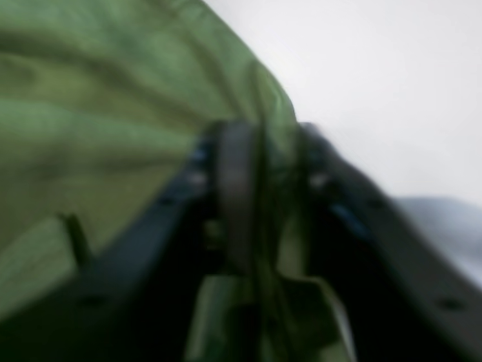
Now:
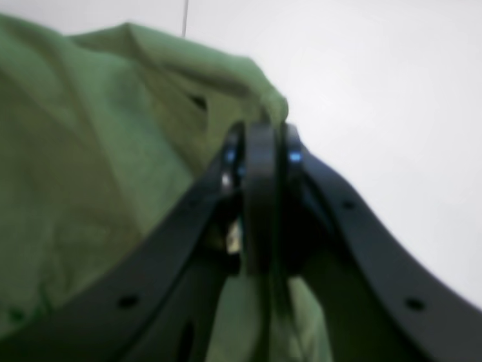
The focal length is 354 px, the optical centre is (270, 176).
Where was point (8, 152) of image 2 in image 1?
out of view
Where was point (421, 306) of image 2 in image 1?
on the gripper
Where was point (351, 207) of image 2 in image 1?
on the gripper
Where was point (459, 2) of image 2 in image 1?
out of view
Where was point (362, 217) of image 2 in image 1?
on the gripper
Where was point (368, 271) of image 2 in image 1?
on the gripper
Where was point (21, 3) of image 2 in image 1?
out of view
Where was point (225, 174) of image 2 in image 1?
on the gripper
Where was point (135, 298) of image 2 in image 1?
on the gripper
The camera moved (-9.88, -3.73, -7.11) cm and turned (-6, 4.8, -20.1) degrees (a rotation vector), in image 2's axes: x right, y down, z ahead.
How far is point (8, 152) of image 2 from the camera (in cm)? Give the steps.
Same point in image 1: out of view, so can't triangulate
Depth by eye ~ 17.5 cm
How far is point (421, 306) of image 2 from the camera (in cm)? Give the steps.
Same point in image 1: it moves with the camera, so can't triangulate
Depth by eye ~ 5.7 cm
